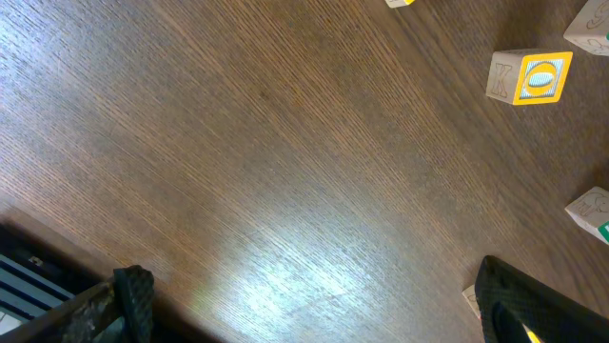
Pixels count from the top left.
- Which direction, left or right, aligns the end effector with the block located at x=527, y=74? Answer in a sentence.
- That's right.
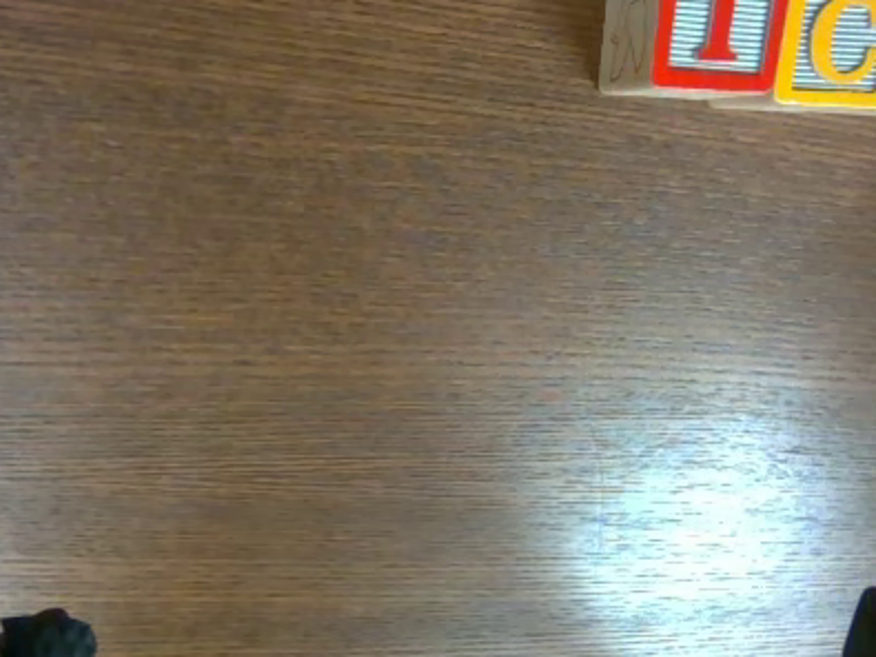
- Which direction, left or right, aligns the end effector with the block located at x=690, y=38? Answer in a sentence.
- That's right.
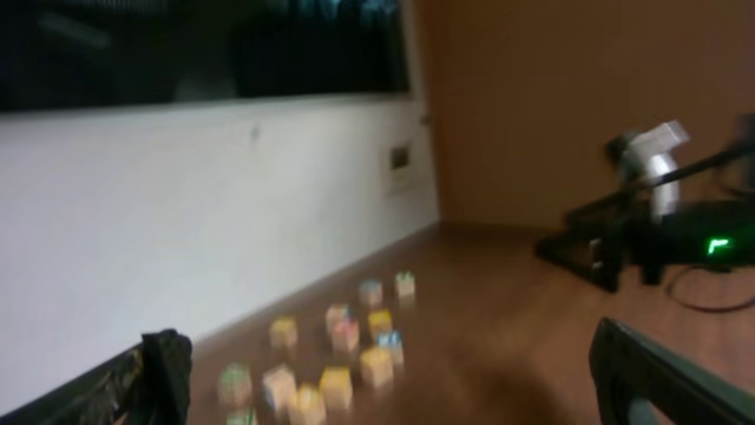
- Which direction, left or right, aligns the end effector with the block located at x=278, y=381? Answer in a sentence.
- That's left.
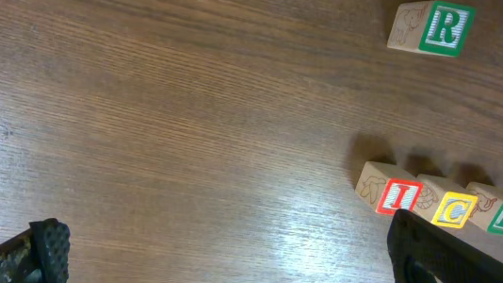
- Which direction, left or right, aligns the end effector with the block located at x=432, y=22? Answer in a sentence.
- That's right.
